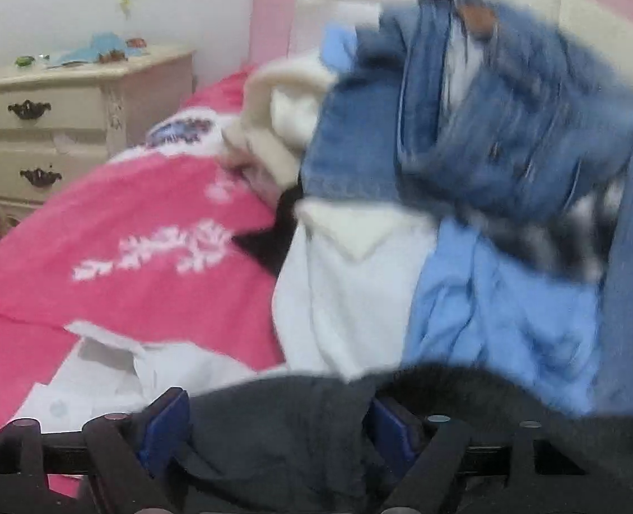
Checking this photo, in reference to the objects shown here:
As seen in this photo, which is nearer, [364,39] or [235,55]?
[364,39]

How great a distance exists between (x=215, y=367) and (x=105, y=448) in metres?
0.163

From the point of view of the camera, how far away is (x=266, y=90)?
429 mm

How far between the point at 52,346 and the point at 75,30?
4.106 ft

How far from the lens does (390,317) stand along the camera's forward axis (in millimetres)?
240

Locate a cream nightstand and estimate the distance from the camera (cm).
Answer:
[69, 116], 77.9 cm

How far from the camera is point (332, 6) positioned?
0.865 metres

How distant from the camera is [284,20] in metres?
0.908

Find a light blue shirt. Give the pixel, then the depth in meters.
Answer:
(500, 312), 0.237 meters

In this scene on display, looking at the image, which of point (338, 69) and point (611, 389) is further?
point (338, 69)

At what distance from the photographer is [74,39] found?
3.389 feet

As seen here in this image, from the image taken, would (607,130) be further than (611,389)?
Yes

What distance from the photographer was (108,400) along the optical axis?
201 millimetres

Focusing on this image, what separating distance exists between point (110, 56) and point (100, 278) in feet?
2.358

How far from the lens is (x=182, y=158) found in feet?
1.619

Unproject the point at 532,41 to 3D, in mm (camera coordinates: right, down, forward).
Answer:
(196, -197, 306)

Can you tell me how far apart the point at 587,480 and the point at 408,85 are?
31.1 cm

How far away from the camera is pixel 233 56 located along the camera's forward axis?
3.446 feet

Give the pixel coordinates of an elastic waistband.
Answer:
[471,407]

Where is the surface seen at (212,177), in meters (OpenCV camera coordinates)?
(-0.116, -0.091, 0.461)

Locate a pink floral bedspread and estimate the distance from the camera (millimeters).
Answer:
[107,244], 337 millimeters
